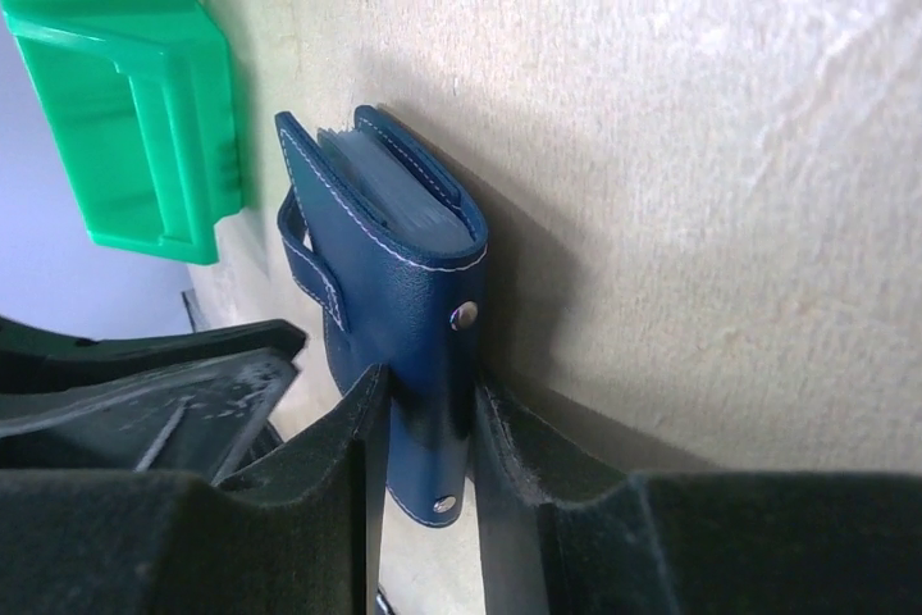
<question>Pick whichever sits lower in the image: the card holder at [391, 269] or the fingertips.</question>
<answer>the fingertips</answer>
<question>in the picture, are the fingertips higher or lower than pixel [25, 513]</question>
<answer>higher</answer>
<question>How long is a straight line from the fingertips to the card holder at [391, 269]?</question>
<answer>approximately 4.5 cm</answer>
